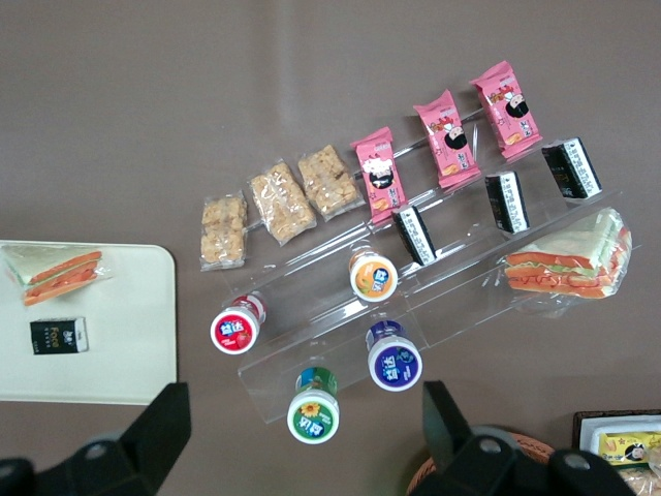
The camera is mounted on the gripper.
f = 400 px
[request] in gripper frame, up/down to the green gum at pixel <313, 410>? Round it.
[reply] Down by 0.15 m
[request] Along the gripper's forward direction, how far do the fingertips have left to the green gum at pixel <313, 410>? Round it.
[reply] Approx. 0.24 m
